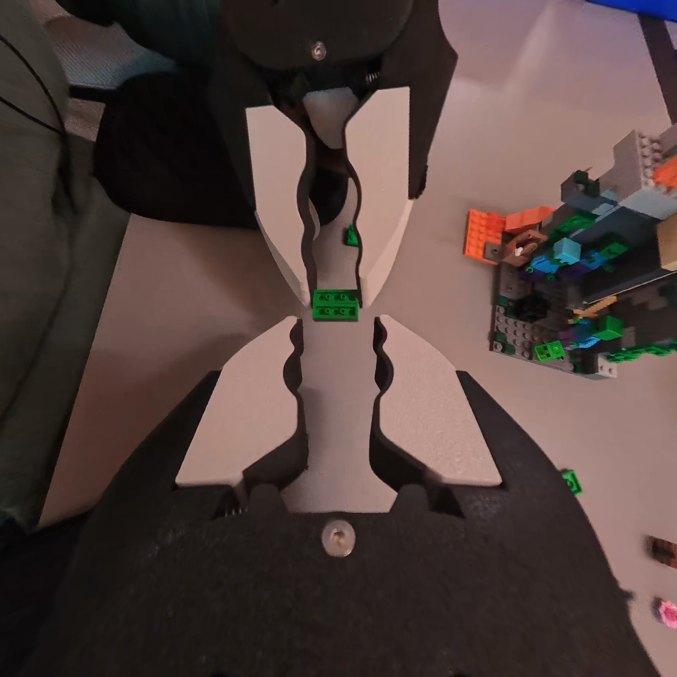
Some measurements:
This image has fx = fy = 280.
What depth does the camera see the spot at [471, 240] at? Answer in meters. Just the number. 0.248
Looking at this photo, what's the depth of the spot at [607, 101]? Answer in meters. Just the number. 0.340
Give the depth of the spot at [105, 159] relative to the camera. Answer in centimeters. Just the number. 19.7
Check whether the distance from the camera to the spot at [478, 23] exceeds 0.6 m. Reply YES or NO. NO
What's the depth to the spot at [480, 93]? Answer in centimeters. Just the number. 30.7
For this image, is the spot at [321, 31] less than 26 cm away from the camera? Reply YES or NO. YES
